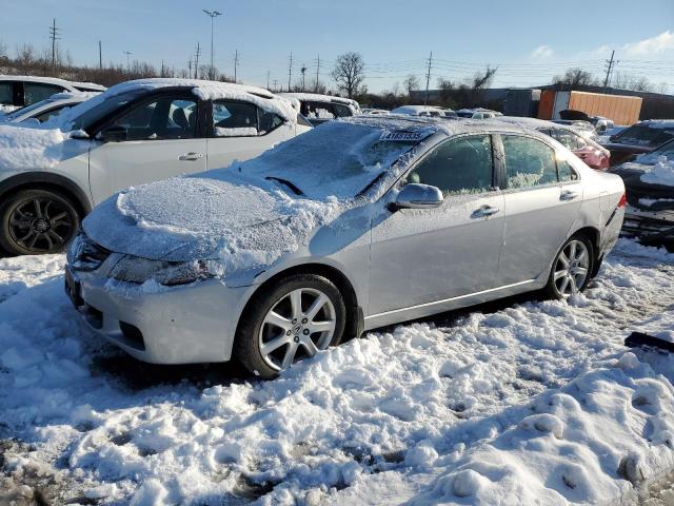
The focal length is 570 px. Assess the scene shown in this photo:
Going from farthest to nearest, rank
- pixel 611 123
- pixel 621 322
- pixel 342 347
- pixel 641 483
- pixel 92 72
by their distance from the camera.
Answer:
pixel 92 72
pixel 611 123
pixel 621 322
pixel 342 347
pixel 641 483

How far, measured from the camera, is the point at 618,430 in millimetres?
2936

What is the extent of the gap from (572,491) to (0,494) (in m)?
2.47

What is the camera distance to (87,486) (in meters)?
2.54

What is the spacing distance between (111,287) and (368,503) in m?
1.82

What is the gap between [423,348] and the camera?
13.5 feet

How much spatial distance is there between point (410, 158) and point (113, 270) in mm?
2089

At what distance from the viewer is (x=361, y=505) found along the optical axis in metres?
2.47

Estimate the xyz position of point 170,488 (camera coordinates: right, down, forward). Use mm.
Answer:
(-733, 1034, 2516)

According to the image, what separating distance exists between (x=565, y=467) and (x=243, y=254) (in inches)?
76.8

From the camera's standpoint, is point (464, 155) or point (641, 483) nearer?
point (641, 483)

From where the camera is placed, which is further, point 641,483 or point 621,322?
point 621,322

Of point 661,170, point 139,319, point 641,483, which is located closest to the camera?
point 641,483

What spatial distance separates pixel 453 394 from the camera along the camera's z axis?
3.46m

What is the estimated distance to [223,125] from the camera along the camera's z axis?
21.3 ft

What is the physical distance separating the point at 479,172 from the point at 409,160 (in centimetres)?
71

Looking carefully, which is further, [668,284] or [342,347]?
[668,284]

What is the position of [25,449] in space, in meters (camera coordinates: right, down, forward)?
(-1.50, 0.95, 2.76)

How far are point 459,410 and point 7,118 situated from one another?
23.2 feet

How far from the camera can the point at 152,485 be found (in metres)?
2.50

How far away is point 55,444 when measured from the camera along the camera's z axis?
280 centimetres

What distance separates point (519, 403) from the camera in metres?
3.39

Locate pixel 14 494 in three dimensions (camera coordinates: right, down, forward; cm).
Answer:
(-140, 104, 248)
